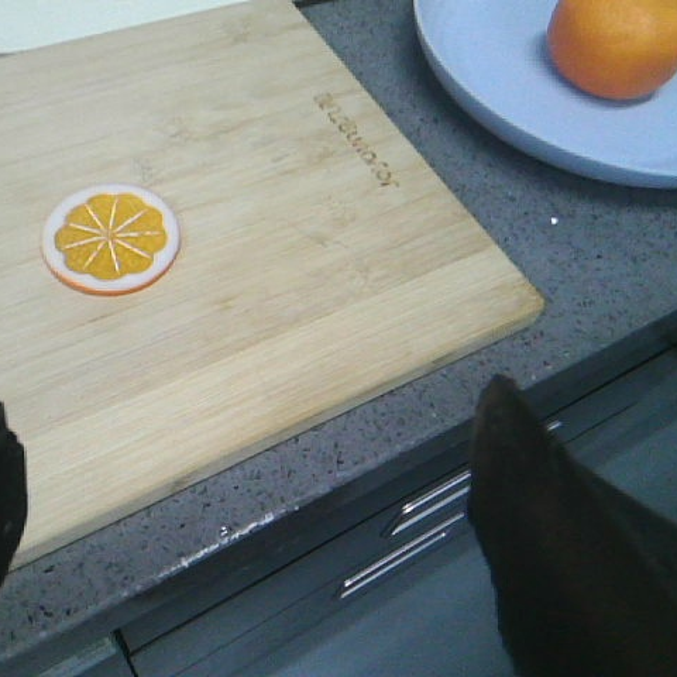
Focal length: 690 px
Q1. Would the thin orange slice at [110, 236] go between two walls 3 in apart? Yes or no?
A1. Yes

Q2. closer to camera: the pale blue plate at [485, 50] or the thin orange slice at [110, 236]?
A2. The thin orange slice

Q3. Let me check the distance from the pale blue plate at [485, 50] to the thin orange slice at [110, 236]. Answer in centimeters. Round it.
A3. Roughly 26 cm

